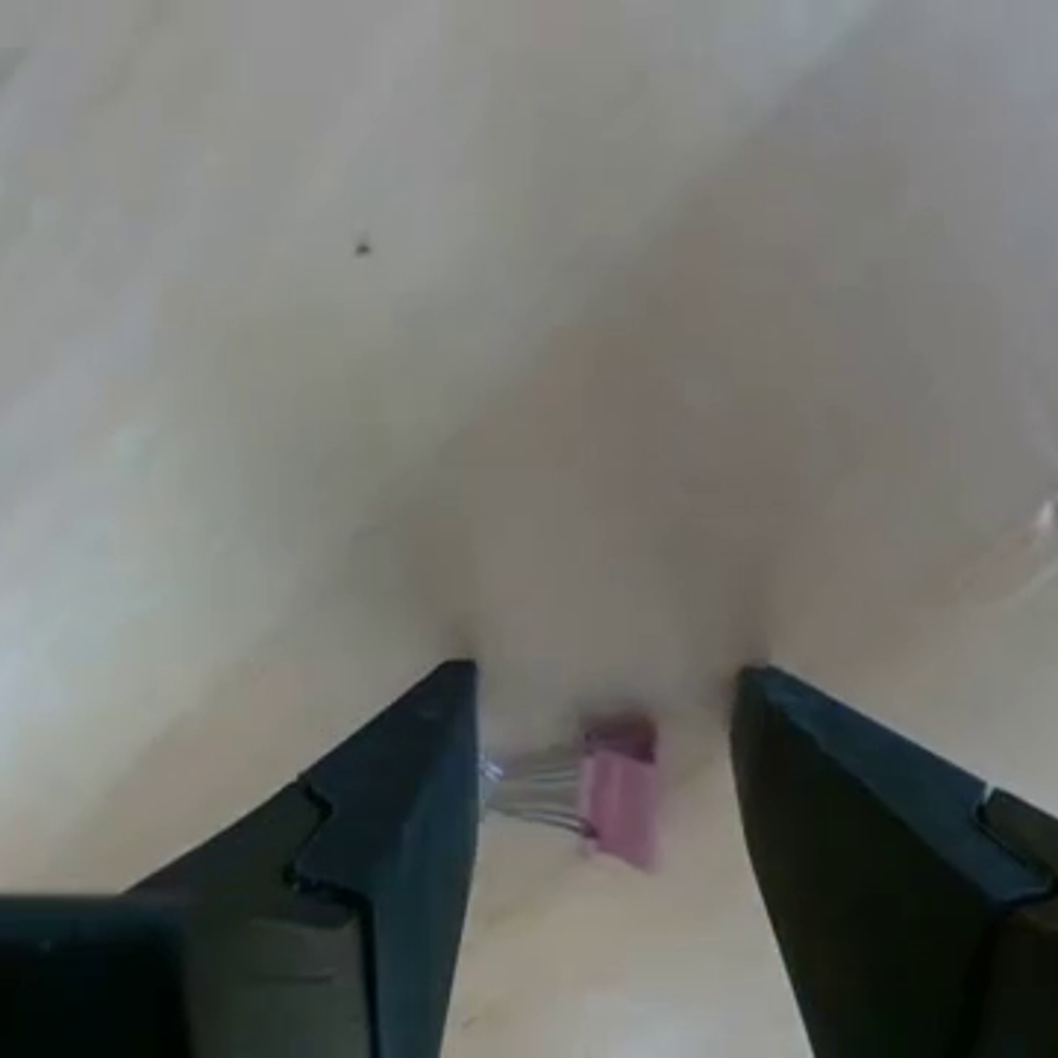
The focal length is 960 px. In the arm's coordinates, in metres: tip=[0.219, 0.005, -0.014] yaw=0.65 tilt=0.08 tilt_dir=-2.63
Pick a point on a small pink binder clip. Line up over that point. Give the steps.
Small pink binder clip: pixel (609, 792)
Spot straight below the gripper: (581, 677)
Error right in the image ≈ 0.004 m
Error up in the image ≈ -0.016 m
Image right, in the arm's axes = (cos(yaw), sin(yaw)) = (cos(0.65), sin(0.65)) = (0.796, 0.605)
Image up, in the arm's axes = (-sin(yaw), cos(yaw)) = (-0.605, 0.796)
Move = error right * image right + error up * image up = 0.004 * (0.796, 0.605) + (-0.016) * (-0.605, 0.796) = (0.013, -0.010) m
Target = tip + move = (0.219, 0.005) + (0.013, -0.010) = (0.232, -0.005) m
Distance to move = sqrt(0.013^2 + (-0.010)^2) = 0.016 m
Lined up already (within 0.02 m)? 0.016 < 0.02, so yes
